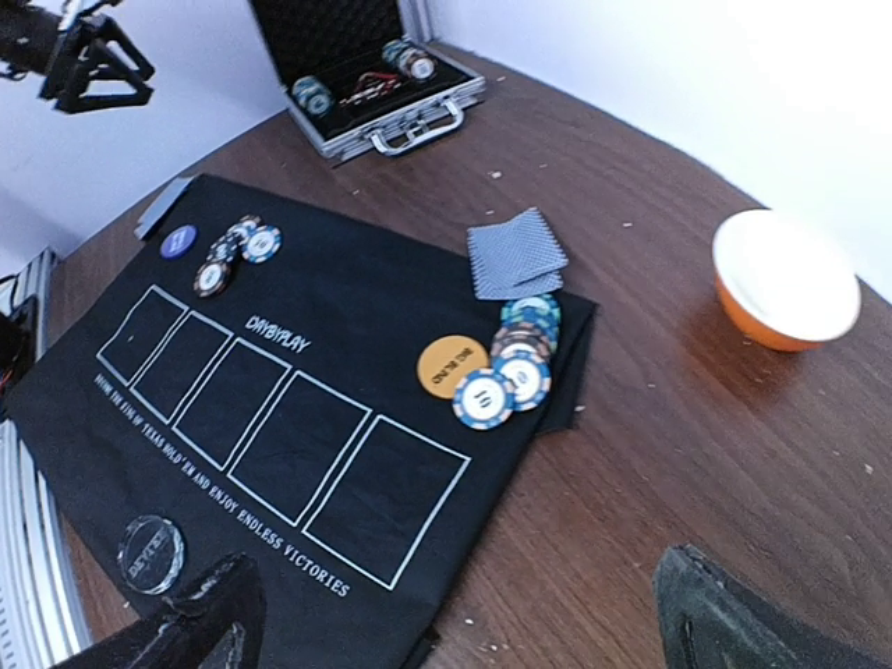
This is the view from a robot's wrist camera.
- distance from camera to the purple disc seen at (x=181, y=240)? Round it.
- The depth is 46 cm.
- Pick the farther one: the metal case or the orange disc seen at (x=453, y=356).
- Farther: the metal case
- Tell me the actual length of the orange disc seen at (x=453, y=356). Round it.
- I'd guess 5 cm.
